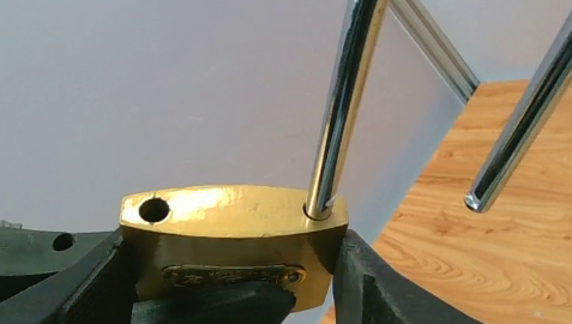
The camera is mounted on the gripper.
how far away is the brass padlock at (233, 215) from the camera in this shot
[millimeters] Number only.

125

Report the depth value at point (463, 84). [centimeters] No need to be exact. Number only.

89

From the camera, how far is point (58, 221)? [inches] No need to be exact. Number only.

25

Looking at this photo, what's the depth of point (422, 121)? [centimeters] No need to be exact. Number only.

88

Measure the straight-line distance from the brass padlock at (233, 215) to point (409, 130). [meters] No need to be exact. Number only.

0.77

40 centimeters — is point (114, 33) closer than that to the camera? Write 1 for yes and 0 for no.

0

